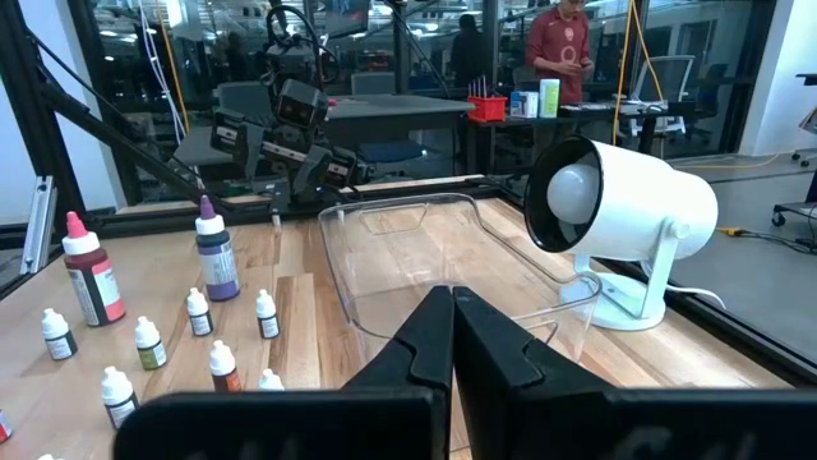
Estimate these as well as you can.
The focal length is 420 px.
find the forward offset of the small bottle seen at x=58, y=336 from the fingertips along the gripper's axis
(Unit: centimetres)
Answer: 21.9 cm.
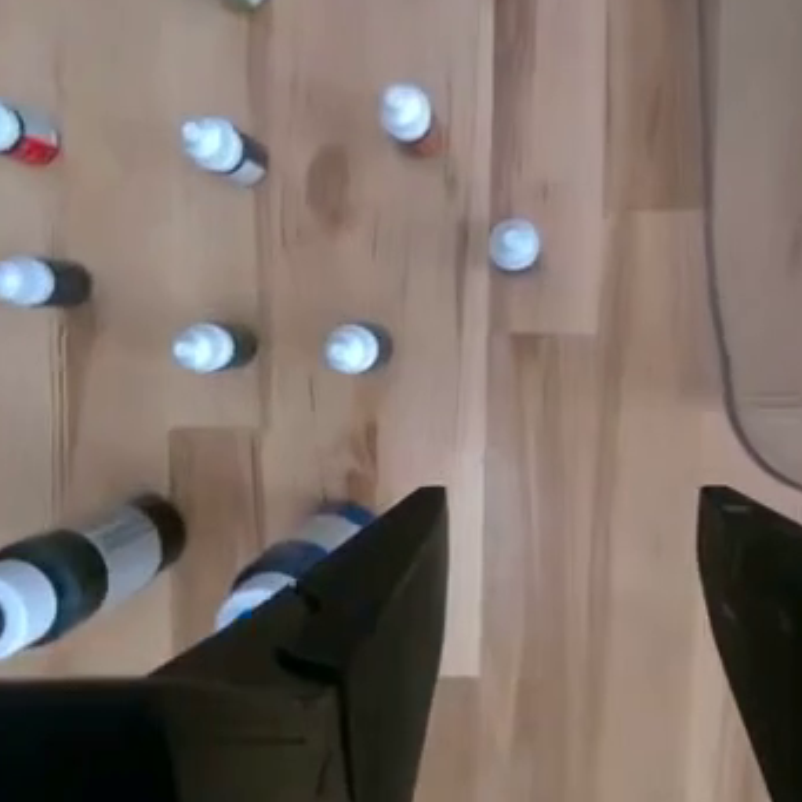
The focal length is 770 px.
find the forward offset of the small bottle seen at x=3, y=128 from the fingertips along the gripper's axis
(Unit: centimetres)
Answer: 20.0 cm.
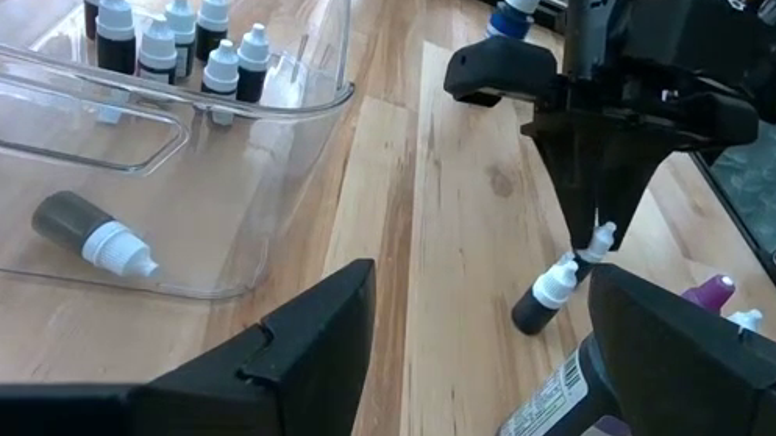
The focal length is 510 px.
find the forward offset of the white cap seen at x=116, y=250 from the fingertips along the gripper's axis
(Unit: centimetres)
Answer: 7.6 cm.
